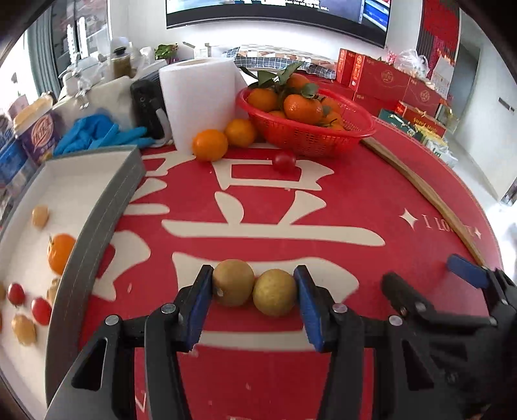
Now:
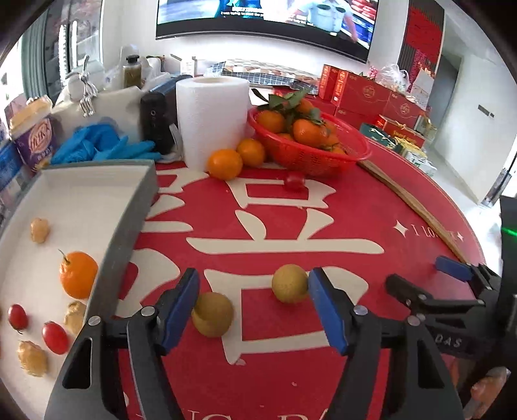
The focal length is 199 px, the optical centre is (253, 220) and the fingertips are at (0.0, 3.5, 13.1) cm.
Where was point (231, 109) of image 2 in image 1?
[217, 89]
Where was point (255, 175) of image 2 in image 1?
[243, 156]
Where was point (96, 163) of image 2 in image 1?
[88, 152]
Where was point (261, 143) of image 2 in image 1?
[252, 122]
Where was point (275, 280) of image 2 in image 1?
[244, 268]
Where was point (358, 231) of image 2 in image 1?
[355, 219]
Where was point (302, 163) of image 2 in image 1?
[294, 142]
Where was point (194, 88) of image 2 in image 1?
[176, 71]
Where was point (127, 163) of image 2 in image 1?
[113, 150]
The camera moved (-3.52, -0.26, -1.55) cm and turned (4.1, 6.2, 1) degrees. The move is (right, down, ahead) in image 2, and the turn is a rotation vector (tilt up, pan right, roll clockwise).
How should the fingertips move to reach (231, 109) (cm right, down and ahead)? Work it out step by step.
Same point in image 1: (217, 89)
Lens distortion: too large to triangulate
Depth by eye ≈ 17.7 cm
Right of the camera ≈ -2.3 cm
Down from the camera ≈ -11.2 cm
From the fingertips = (right, down, depth) − fingertips = (-2.3, -11.2, 17.7) − (0.0, 3.5, 13.1) = (-2.3, -14.7, 4.6) cm
Is that point where the fingertips would close? no
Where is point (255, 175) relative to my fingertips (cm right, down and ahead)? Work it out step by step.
Same point in image 1: (243, 156)
Lens distortion: small
Corrected for the turn = (243, 156) rotated by (-4.1, -6.2, -1) degrees = (221, 171)
Disparity in x = 221 − 255 = -34 px
Pixels from centre = 221 − 253 = -32 px
Depth = (focal length × move right − pixels from centre × move ahead) ÷ disparity = (199 × (-3.52) − (-32) × (-1.55)) ÷ (-34) = (-700.48 − 49.6) ÷ (-34) = -750.08 ÷ (-34) = 22.1 cm
Right of the camera = (x − centre x) × depth ÷ focal length = (255 − 253) × 22.1 ÷ 199 = 0.2 cm
Down from the camera = (y − centre y) × depth ÷ focal length = (175 − 220) × 22.1 ÷ 199 = -5.0 cm
From the fingertips = (right, down, depth) − fingertips = (0.2, -5.0, 22.1) − (0.0, 3.5, 13.1) = (0.2, -8.5, 9.0) cm
Is that point where the fingertips would close? no
